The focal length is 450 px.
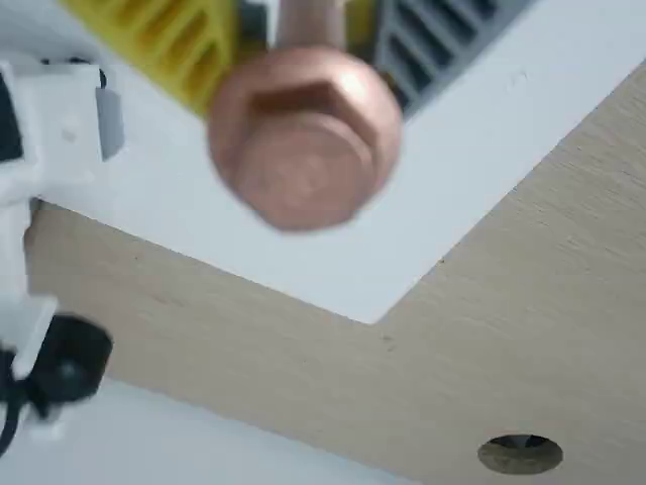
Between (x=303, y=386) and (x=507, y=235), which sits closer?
(x=507, y=235)

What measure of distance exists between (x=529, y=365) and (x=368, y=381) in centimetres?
8.7

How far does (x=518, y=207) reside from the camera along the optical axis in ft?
0.613

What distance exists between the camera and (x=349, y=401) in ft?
0.905

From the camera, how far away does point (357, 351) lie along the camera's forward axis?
9.82 inches

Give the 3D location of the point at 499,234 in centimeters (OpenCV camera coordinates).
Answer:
(7.6, -0.3, 19.6)

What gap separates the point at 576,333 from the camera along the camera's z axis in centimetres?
22.7

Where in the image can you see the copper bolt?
(304, 141)

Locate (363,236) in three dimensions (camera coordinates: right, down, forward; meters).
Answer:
(0.018, -0.002, 0.198)

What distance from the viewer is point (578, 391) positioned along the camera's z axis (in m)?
0.251

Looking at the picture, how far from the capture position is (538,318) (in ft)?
0.734

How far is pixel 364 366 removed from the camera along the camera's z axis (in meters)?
0.256

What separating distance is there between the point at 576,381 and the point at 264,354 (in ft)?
0.560

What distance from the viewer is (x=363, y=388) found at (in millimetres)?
268

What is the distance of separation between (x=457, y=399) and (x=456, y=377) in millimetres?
20

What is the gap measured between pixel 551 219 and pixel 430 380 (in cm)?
11.6
